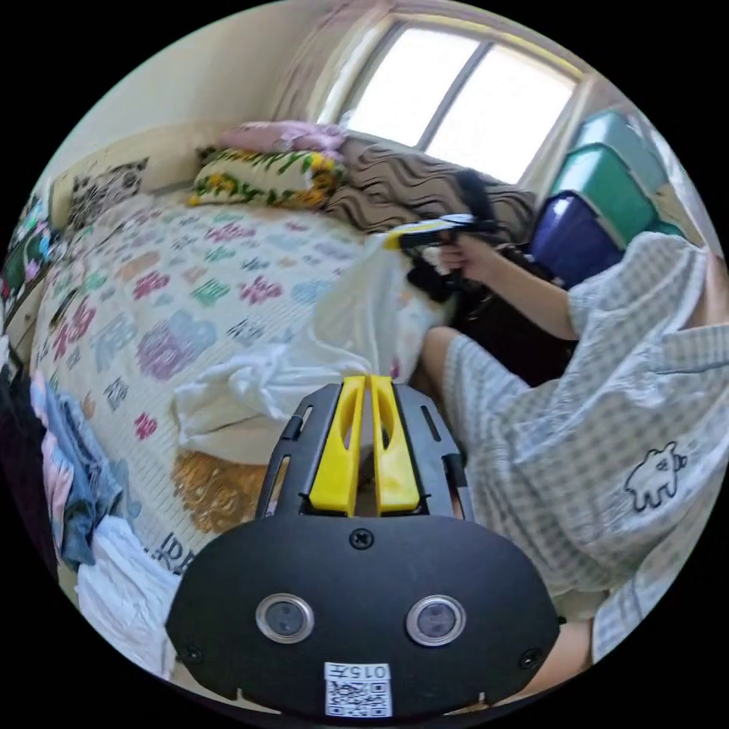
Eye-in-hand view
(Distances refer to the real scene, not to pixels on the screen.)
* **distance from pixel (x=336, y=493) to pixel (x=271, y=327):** 45.2 cm.
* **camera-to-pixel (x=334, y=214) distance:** 101.5 cm.
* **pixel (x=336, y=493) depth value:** 6.2 cm.
